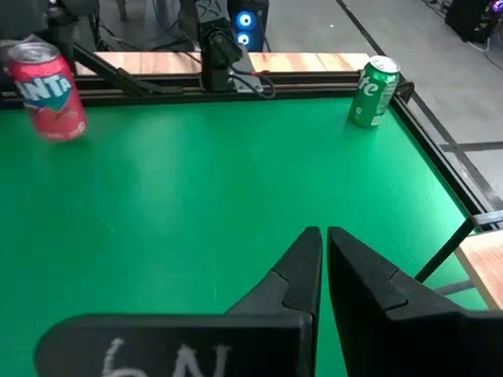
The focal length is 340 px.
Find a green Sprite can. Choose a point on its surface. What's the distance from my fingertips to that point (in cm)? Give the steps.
Where the fingertips would meet: at (330, 242), depth ~ 10.9 cm
Green Sprite can: at (379, 79), depth ~ 58.5 cm
Ahead = object depth - fingertip depth = 58.5 - 10.9 = 47.6 cm
Right of the fingertips ~ 13.1 cm
Down from the fingertips ~ -20.0 cm
Total distance = sqrt(ahead**2 + right**2 + down**2) = sqrt(47.6**2 + 13.1**2 + (-20.0)**2) = 53.3 cm
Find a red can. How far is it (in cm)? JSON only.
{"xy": [40, 69], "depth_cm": 41.0}
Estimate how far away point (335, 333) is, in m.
0.394
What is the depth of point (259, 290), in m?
0.066
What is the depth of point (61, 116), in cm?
46.3
